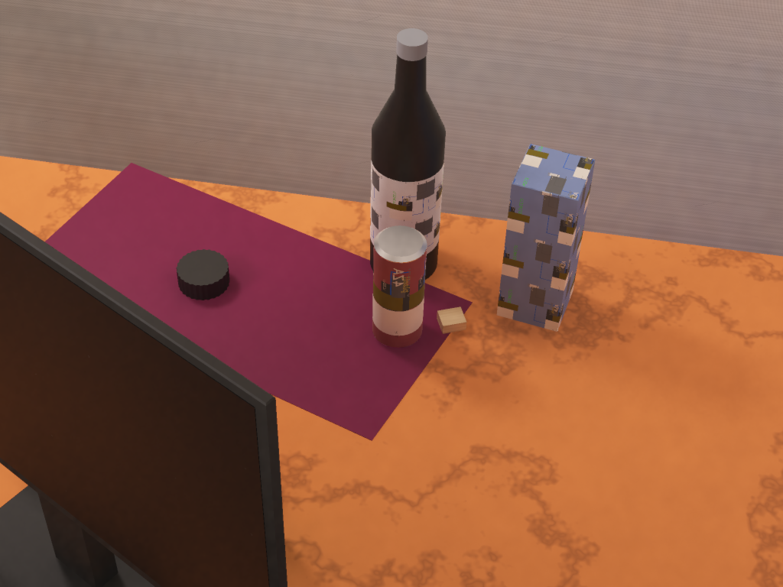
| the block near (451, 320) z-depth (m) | 1.42 |
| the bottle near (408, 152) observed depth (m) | 1.34 |
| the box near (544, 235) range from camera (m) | 1.34 |
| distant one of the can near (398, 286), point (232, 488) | can near (398, 286) |
